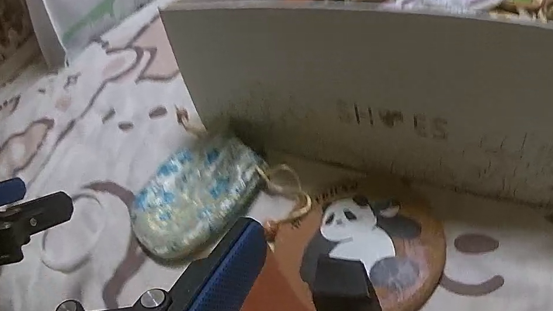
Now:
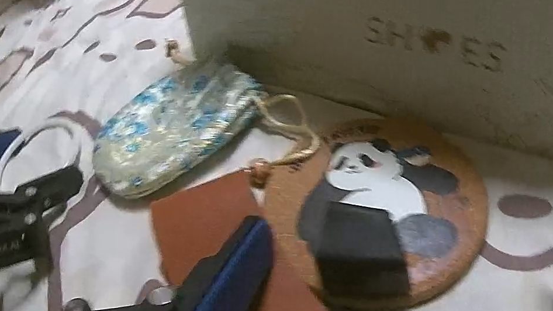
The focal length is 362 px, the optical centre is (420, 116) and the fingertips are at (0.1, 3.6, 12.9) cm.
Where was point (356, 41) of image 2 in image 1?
[332, 119]
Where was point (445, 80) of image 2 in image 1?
[404, 146]
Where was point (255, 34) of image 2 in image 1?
[250, 112]
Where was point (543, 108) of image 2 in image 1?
[487, 163]
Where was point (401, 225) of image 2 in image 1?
[376, 267]
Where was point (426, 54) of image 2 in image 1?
[386, 128]
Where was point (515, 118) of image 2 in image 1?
[466, 171]
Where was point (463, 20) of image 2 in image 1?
[412, 103]
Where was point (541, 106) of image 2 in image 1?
[485, 162]
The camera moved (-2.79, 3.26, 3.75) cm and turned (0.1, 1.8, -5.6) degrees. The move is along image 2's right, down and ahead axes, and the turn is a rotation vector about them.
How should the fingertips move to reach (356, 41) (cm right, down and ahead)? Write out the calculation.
Match in image 1: (332, 119)
Lens distortion: small
With the camera's turn undone = (332, 119) rotated by (-0.1, -1.8, 5.6) degrees = (320, 110)
Parallax in y = 110 - 41 = 69 px
Pixels from centre = 110 - 116 = -6 px
Depth = (focal length * move down - pixels from centre * move ahead) / parallax = (362 * 3.26 - (-6) * 3.75) / 69 = (1180.12 - (-22.5)) / 69 = 1202.62 / 69 = 17.4 cm
Right of the camera: about -3.2 cm
Down from the camera: about -3.7 cm
Offset = (right, down, depth) - fingertips = (-3.2, -3.7, 17.4) - (0.1, 3.6, 12.9) = (-3.3, -7.3, 4.5) cm
Between the fingers? no
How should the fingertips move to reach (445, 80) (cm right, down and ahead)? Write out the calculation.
Match in image 1: (404, 146)
Lens distortion: small
With the camera's turn undone = (404, 146) rotated by (-0.1, -1.8, 5.6) degrees = (390, 144)
Parallax in y = 144 - 80 = 64 px
Pixels from centre = 144 - 116 = 28 px
Depth = (focal length * move down - pixels from centre * move ahead) / parallax = (362 * 3.26 - 28 * 3.75) / 64 = (1180.12 - 105) / 64 = 1075.12 / 64 = 16.8 cm
Right of the camera = (x - centre x) * depth / focal length = (445 - 420) * 16.8 / 362 = 1.2 cm
Down from the camera = (y - centre y) * depth / focal length = (80 - 116) * 16.8 / 362 = -1.7 cm
Offset = (right, down, depth) - fingertips = (1.2, -1.7, 16.8) - (0.1, 3.6, 12.9) = (1.1, -5.3, 3.9) cm
Between the fingers? no
